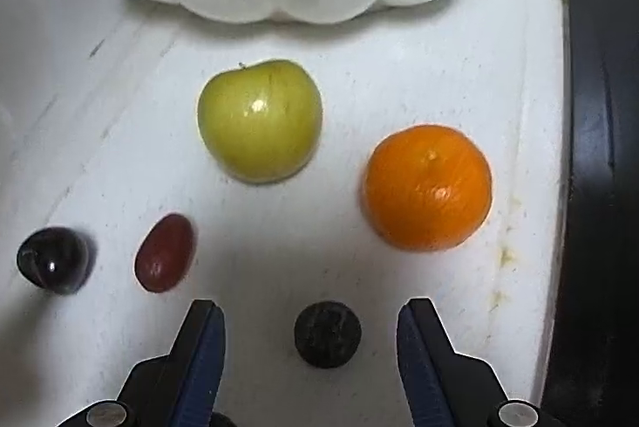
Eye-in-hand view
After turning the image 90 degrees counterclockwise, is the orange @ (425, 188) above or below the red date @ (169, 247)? Above
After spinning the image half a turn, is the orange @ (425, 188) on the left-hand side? Yes
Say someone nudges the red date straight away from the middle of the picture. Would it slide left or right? Left
